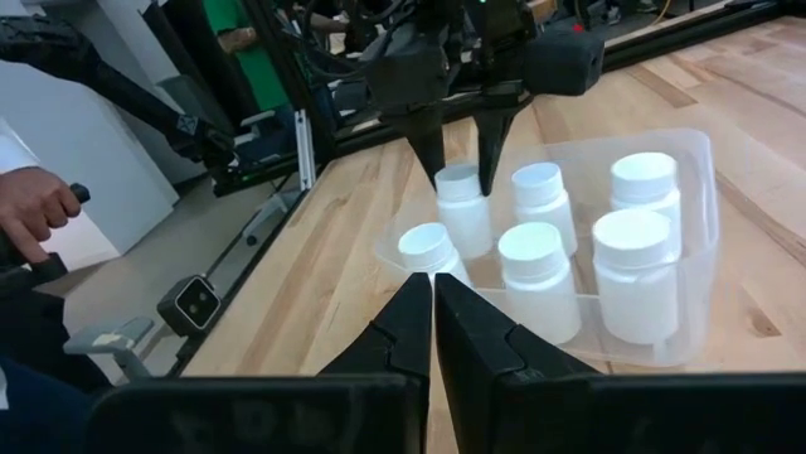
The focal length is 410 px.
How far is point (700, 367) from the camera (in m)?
0.222
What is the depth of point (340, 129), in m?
0.814
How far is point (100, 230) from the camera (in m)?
3.606
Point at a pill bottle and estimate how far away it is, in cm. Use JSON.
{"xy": [634, 245], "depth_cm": 20.9}
